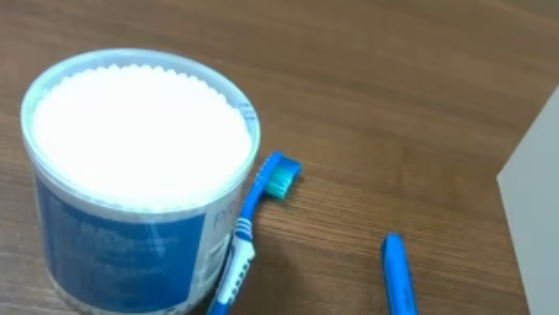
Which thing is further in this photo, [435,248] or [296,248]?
[435,248]

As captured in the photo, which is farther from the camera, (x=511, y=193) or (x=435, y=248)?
(x=511, y=193)

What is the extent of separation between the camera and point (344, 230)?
30.6cm

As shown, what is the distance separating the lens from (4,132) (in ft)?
1.00

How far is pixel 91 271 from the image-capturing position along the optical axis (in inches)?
8.50

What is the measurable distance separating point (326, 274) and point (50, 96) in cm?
14.6

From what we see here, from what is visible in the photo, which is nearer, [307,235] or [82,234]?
[82,234]

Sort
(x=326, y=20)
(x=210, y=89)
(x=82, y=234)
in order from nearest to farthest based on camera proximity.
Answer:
(x=82, y=234) < (x=210, y=89) < (x=326, y=20)

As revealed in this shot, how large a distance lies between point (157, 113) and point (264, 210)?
0.10m

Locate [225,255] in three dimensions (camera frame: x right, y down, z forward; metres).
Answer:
(-0.023, 0.044, 0.262)

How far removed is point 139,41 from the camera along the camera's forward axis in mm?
385

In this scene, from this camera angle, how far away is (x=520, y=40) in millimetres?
531

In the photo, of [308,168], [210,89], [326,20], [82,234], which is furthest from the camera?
[326,20]

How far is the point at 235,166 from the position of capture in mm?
212

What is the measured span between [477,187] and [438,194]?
33 millimetres

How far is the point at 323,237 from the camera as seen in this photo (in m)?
0.30

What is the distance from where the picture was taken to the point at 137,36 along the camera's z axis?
1.277 ft

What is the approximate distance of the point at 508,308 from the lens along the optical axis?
0.951 ft

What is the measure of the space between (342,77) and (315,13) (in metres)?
0.08

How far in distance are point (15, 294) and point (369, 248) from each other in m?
0.16

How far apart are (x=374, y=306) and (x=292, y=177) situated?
0.274ft

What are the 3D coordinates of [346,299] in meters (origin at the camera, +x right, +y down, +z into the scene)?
(0.032, 0.069, 0.274)

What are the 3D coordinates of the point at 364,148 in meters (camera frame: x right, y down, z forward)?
(0.053, -0.005, 0.360)
